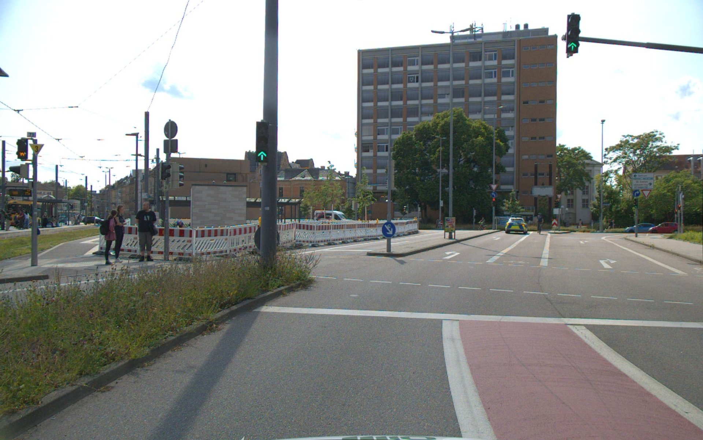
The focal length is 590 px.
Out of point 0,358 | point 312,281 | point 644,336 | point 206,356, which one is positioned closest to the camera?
point 0,358

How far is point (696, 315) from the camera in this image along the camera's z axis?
992 centimetres

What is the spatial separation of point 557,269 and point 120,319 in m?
14.2

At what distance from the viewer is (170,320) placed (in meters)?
6.62

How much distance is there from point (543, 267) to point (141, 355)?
1527 centimetres

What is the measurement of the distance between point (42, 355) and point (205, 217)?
2567 centimetres

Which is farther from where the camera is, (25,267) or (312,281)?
(25,267)

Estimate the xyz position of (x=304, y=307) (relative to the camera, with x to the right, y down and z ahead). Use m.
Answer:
(-0.85, 1.41, 9.62)

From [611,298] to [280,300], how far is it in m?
6.65

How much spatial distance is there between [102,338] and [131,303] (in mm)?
1726

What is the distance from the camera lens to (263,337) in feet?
23.5

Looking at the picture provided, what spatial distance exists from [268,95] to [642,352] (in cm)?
846

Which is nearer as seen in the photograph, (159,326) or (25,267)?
(159,326)

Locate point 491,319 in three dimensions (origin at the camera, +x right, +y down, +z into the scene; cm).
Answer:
(206, 151, 904)

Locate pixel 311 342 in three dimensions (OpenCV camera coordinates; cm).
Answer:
(-55, 143, 708)

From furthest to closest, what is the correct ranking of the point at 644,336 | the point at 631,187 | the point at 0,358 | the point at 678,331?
the point at 631,187 → the point at 678,331 → the point at 644,336 → the point at 0,358

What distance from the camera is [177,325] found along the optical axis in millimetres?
7029

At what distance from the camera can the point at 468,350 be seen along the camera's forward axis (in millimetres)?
6861

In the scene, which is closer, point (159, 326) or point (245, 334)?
point (159, 326)

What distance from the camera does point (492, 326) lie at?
27.7 feet

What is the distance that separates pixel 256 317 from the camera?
859 cm

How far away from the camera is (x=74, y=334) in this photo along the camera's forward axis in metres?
6.17

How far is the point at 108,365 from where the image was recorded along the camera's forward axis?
16.8 ft
